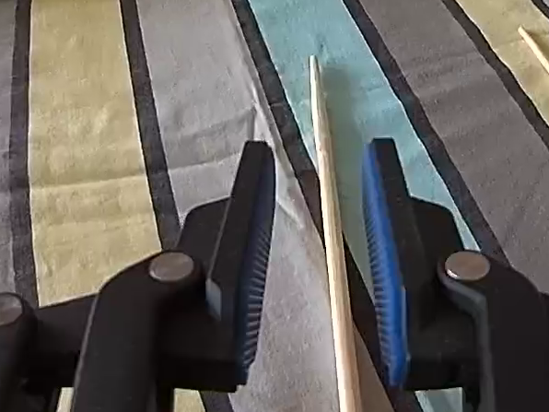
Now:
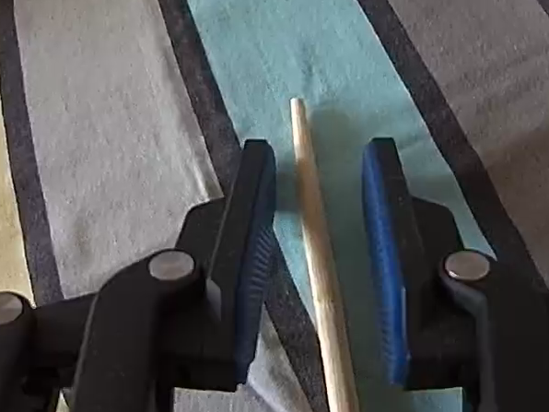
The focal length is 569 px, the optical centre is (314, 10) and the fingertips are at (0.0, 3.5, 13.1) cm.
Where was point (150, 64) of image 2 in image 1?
[227, 33]
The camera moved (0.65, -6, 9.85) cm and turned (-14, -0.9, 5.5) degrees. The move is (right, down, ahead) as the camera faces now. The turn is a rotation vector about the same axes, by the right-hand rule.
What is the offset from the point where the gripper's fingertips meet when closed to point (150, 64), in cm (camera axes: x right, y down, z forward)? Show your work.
Match in image 1: (227, 33)
Lens distortion: small
Corrected for the turn = (227, 33) rotated by (14, 0.9, -5.5) degrees = (231, -99)
Disparity in y = -99 − 64 = -163 px
Pixels from centre = -99 − 10 = -109 px
Depth = (focal length × move down − pixels from centre × move ahead) / disparity = (569 × (-6) − (-109) × 9.85) / (-163) = (-3414 − (-1073.65)) / (-163) = -2340.35 / (-163) = 14.4 cm
Right of the camera ≈ -4.3 cm
Down from the camera ≈ 1.4 cm
From the fingertips = (right, down, depth) − fingertips = (-4.3, 1.4, 14.4) − (0.0, 3.5, 13.1) = (-4.3, -2.1, 1.3) cm
Would closing now pinch that exact spot? no
